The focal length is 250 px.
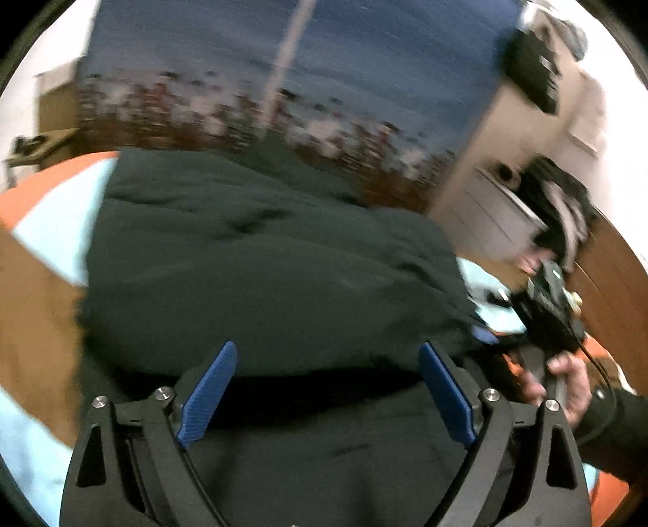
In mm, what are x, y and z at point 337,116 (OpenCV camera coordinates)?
(40, -481, 661)

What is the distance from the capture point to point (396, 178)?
35.44 inches

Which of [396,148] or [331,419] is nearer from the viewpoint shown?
[331,419]

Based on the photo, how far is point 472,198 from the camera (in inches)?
39.43

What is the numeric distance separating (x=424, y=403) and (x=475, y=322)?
0.541ft

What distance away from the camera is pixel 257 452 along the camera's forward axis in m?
0.13

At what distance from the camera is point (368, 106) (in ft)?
2.13

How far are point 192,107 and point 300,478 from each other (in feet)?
2.76

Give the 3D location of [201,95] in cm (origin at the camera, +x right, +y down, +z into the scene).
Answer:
(-35.7, -51.5, 51.9)

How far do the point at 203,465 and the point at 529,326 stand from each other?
0.34 meters

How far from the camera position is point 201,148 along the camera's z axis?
64.7 centimetres

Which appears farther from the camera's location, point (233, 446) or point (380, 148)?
point (380, 148)

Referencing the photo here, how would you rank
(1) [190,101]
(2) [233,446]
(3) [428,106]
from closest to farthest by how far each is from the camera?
1. (2) [233,446]
2. (1) [190,101]
3. (3) [428,106]

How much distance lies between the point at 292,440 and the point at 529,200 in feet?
4.10

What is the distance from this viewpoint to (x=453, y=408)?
0.07m

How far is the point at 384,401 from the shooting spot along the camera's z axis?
0.20 m

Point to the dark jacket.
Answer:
[259,276]

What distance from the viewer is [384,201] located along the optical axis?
38.50 inches
